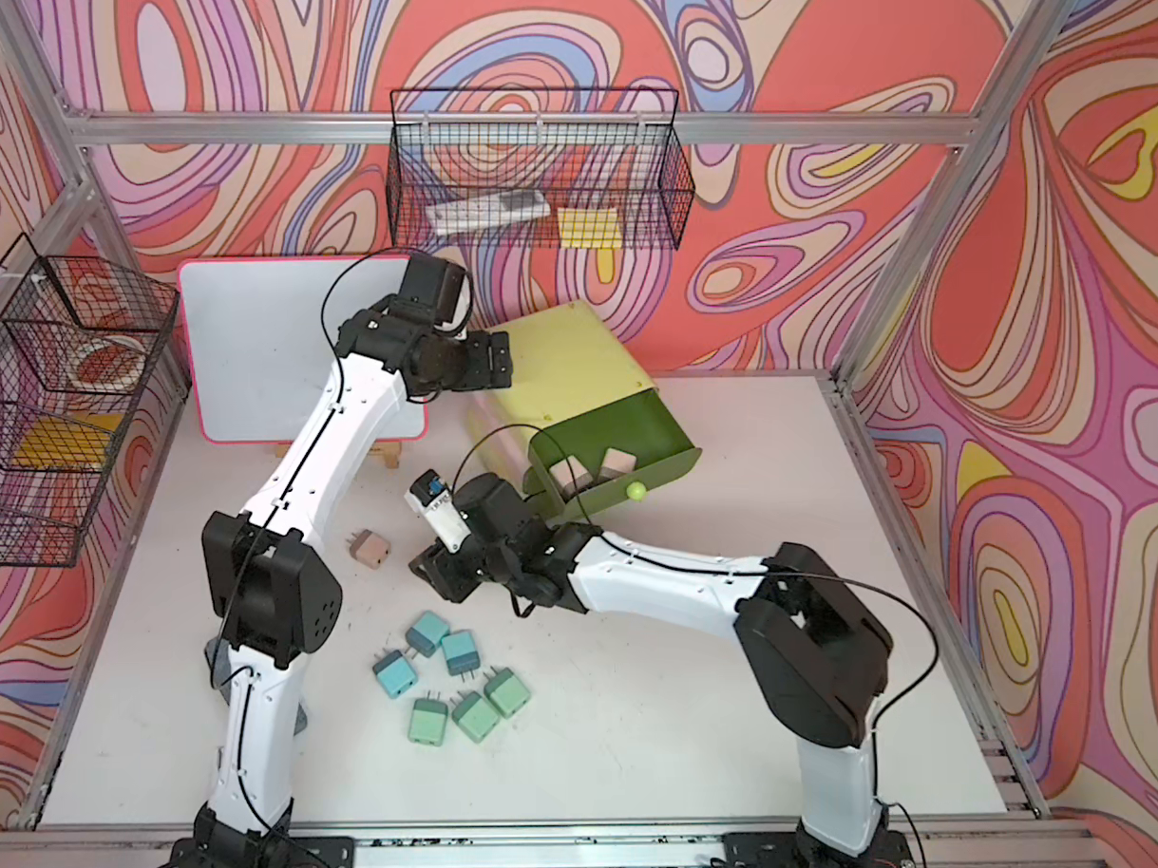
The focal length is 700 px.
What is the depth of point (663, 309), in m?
1.156
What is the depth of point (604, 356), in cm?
94.5
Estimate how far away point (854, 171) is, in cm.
98.3
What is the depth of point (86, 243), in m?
0.988
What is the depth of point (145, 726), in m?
0.854
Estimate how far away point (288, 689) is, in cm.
59.2
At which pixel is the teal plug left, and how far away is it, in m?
(392, 669), 0.874 m
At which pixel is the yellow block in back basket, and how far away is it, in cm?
(579, 223), 92.3 cm
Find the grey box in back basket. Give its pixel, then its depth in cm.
(508, 205), 90.1 cm
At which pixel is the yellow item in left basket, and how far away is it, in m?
(47, 442), 0.728 m
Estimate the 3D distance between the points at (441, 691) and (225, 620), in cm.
36.9
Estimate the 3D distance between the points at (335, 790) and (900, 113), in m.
1.126
